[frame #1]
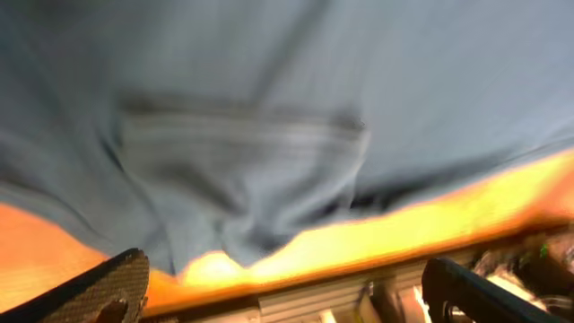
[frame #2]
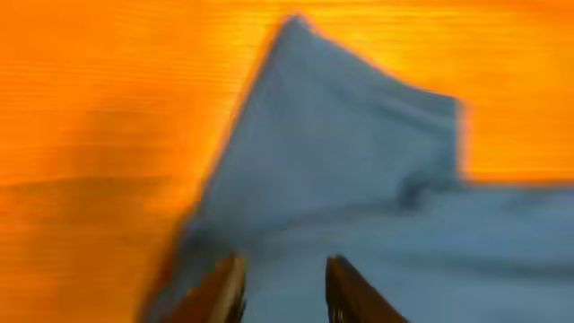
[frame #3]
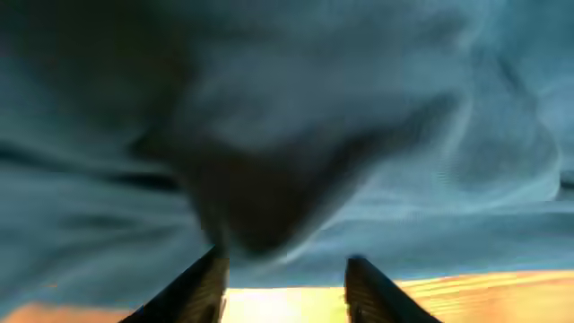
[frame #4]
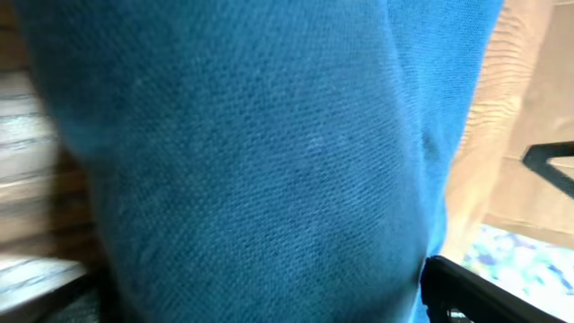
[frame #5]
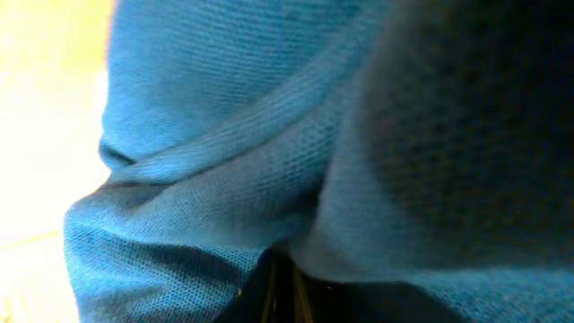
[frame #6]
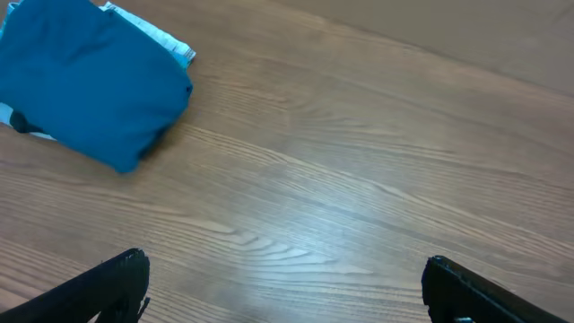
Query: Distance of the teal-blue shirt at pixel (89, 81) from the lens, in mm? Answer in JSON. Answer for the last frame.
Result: {"estimate_mm": 433}
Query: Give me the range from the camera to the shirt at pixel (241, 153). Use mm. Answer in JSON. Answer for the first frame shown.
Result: {"estimate_mm": 208}
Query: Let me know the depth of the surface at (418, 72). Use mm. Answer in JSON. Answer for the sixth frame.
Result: {"estimate_mm": 678}
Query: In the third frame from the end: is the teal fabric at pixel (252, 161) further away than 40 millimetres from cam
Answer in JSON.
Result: {"estimate": true}
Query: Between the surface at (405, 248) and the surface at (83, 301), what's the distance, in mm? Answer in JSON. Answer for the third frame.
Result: {"estimate_mm": 209}
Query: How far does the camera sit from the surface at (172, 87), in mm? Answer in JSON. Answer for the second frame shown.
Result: {"estimate_mm": 196}
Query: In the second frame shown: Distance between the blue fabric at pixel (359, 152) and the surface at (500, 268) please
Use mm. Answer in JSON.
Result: {"estimate_mm": 168}
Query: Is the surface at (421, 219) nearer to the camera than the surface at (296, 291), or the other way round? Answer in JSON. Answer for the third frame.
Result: {"estimate": "surface at (421, 219)"}
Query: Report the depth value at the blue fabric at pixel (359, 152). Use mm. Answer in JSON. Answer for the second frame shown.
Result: {"estimate_mm": 227}
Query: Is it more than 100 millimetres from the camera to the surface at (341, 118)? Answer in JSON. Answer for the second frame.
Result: {"estimate": true}
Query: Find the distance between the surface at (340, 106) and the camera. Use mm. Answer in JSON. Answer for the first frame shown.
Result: {"estimate_mm": 209}
